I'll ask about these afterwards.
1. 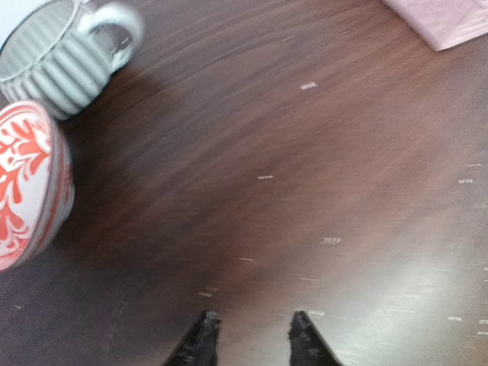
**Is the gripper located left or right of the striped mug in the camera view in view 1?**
Right.

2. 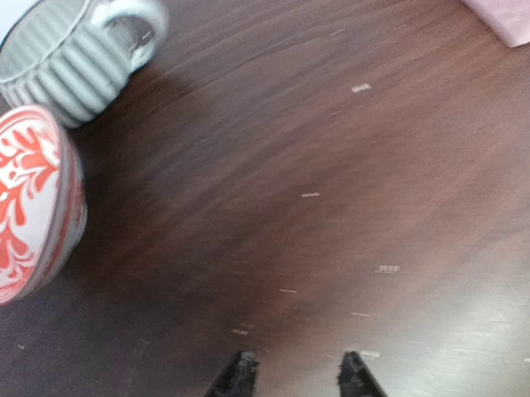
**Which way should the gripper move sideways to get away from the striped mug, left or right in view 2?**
Right.

